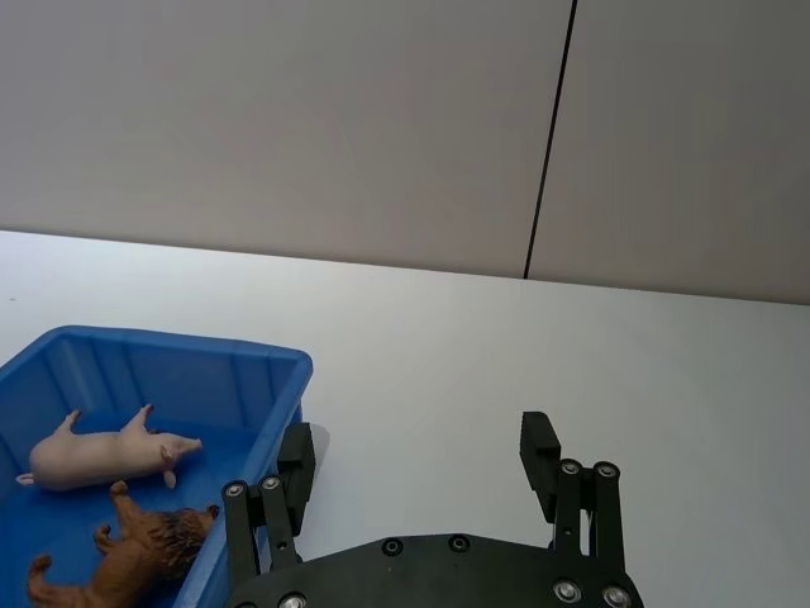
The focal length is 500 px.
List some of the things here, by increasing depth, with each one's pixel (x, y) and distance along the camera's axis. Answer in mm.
brown lion figurine: [153, 547], 243 mm
pink pig figurine: [65, 460], 289 mm
blue plastic bin: [239, 398], 333 mm

